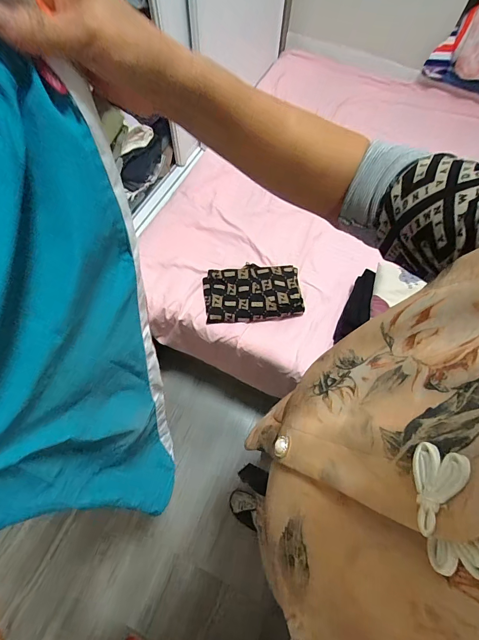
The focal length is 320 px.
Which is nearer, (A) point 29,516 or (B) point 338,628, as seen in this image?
(B) point 338,628

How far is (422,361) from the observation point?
0.234 meters

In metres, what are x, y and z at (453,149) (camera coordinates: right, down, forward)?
(1.006, -0.799, 1.516)

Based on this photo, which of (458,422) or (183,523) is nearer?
(458,422)

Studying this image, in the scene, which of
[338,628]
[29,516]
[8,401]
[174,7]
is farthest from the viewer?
[174,7]

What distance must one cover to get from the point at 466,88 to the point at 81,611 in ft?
8.178

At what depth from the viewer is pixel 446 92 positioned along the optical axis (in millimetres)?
1377

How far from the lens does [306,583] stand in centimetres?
23.5

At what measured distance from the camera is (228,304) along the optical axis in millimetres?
963

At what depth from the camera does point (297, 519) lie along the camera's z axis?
0.257m

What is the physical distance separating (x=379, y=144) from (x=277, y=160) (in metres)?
0.101

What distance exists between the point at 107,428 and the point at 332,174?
413mm

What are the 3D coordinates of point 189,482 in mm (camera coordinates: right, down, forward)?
(-199, 639, 1271)

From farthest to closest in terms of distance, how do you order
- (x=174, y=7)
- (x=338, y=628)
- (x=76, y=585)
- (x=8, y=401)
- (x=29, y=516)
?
(x=76, y=585) → (x=174, y=7) → (x=29, y=516) → (x=8, y=401) → (x=338, y=628)

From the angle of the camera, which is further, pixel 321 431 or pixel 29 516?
pixel 29 516

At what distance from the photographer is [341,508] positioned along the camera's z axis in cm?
23.1

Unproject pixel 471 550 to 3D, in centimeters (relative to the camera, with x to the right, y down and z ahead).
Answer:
(11.5, 11.4, 16.0)

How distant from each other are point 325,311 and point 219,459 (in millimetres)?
762

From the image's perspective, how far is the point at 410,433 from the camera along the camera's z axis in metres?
0.207

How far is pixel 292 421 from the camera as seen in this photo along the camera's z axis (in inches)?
12.25

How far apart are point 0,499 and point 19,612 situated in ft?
3.914

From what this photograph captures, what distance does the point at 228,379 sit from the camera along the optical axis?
4.674 feet

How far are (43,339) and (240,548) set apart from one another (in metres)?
1.329
